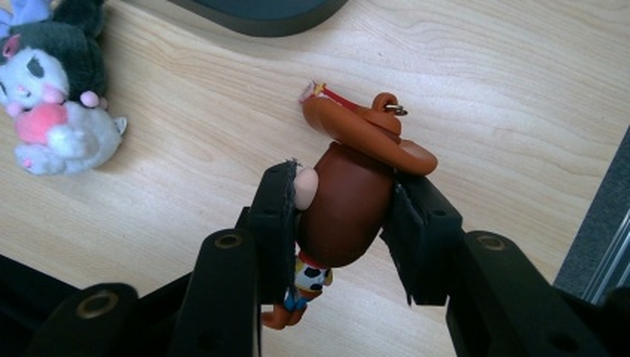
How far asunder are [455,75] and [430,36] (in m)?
0.034

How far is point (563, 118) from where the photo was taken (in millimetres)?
241

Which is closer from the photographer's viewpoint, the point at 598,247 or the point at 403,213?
the point at 403,213

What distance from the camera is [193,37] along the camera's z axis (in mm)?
242

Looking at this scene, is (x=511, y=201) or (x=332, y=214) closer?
(x=332, y=214)

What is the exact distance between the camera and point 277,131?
0.244 metres

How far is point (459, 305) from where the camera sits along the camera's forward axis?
0.070m

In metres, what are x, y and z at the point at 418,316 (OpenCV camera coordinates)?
(0.080, 0.106, 0.248)

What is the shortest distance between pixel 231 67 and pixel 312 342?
220mm

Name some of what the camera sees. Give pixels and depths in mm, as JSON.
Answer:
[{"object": "brown cowboy-hatted figurine keychain", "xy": [349, 185], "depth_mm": 89}]

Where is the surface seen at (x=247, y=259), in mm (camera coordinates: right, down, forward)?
(-14, 16, 65)

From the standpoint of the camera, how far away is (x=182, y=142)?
0.246m

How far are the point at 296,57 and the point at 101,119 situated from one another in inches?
5.63

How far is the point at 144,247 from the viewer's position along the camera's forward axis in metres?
0.249

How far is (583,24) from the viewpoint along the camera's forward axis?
9.39 inches

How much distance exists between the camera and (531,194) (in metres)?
0.244

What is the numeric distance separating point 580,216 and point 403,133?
0.149 m

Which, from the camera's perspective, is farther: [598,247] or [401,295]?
[598,247]
